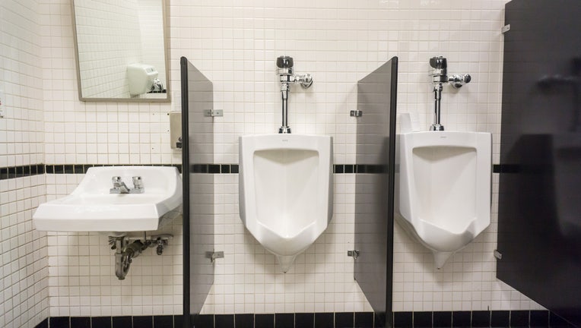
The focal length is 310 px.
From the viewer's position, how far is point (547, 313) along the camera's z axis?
6.02ft

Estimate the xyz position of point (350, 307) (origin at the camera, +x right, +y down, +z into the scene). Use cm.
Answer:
(34, 81, 178)

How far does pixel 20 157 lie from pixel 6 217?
290mm

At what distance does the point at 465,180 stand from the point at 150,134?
1674mm

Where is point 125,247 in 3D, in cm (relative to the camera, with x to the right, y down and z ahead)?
(-82, 42, 155)

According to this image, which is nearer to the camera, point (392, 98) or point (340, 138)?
point (392, 98)

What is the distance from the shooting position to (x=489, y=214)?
156cm

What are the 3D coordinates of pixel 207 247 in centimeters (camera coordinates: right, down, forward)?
(-41, 42, 155)

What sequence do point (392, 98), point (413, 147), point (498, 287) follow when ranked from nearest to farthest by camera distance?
point (392, 98) → point (413, 147) → point (498, 287)

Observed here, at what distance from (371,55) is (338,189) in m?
0.75

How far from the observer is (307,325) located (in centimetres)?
177

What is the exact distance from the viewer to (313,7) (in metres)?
1.69

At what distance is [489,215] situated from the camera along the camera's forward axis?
156 cm

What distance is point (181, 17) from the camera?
1.66 metres

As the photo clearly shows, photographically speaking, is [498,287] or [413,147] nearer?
[413,147]

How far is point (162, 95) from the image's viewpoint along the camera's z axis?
167cm

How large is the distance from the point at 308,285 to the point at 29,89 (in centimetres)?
178

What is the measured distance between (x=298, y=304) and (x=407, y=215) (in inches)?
31.2

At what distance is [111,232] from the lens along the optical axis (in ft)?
4.81

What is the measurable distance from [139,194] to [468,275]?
1.86 m

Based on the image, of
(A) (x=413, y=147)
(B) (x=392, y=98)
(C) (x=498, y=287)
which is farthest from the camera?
(C) (x=498, y=287)

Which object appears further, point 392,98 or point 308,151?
point 308,151

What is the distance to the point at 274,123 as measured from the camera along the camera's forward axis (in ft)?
5.60
